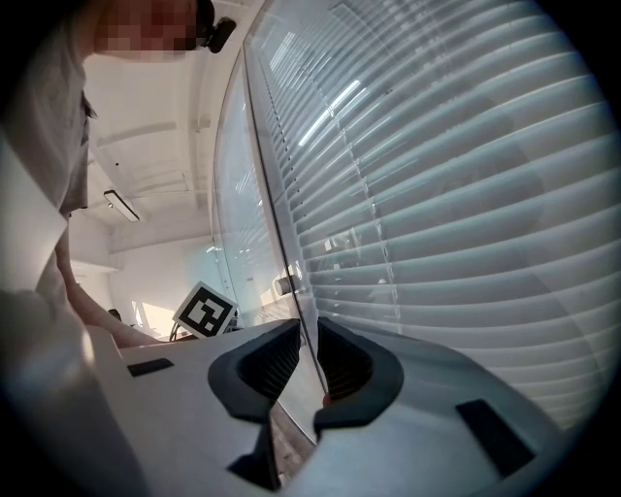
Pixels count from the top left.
What's the distance between the point at (343, 213) and the point at (375, 273)?
Options: 39.0 centimeters | 8.1 centimeters | 17.8 centimeters
8.1 centimeters
In three-dimensional space, how far apart are the point at (408, 212) and the point at (189, 179)?
Options: 384.7 centimeters | 200.8 centimeters
384.7 centimeters
i need the depth for the point at (343, 213)
Options: 9.5 centimeters | 17.7 centimeters | 32.8 centimeters
17.7 centimeters
The point at (321, 223) — depth?
Options: 21.1 centimeters | 34.2 centimeters | 13.0 centimeters
21.1 centimeters
Tell me the distance between the camera and the point at (239, 211).
Options: 26.5 centimeters | 120.3 centimeters | 256.6 centimeters | 56.4 centimeters
56.4 centimeters
Which of the two, the point at (189, 179) or the point at (375, 273), is further from the camera?
Options: the point at (189, 179) | the point at (375, 273)
the point at (189, 179)
The point at (294, 125) is how far from the point at (321, 223)?
Options: 18.6 centimeters | 8.5 centimeters | 3.9 centimeters
18.6 centimeters
